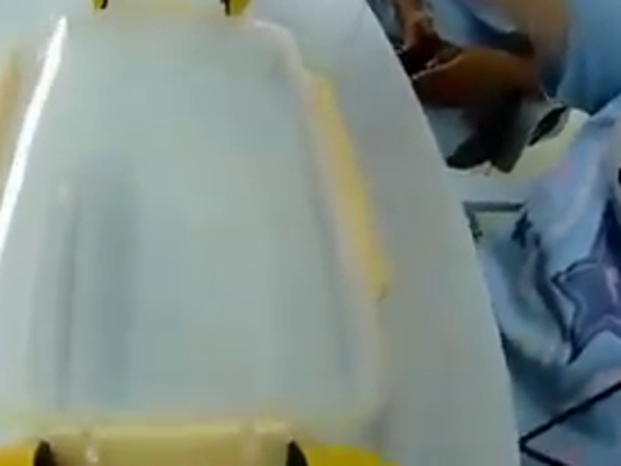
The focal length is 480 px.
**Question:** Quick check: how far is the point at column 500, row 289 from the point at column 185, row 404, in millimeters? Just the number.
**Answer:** 326

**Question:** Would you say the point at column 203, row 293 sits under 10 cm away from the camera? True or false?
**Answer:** false

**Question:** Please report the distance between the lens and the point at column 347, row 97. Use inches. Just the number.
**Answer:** 13.9

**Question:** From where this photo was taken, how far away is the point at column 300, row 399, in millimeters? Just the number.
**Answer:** 204

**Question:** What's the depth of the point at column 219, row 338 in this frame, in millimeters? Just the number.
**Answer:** 202

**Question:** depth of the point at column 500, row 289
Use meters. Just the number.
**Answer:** 0.417

